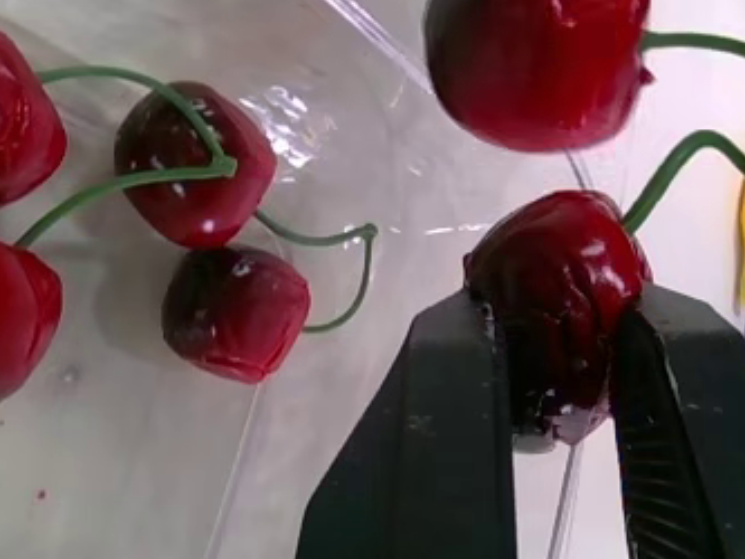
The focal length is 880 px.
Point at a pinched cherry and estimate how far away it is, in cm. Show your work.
Location: (555, 285)
Opposite edges: (531, 204), (605, 413)
Apparent span = sqrt((605 - 531)**2 + (413 - 204)**2) = 222 px
True span ~ 2.4 cm
Depth = focal length * true span / apparent span = 880 * 2.4 / 222 = 9.5 cm
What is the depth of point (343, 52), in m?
0.227
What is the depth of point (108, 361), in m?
0.177
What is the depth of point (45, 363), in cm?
16.6
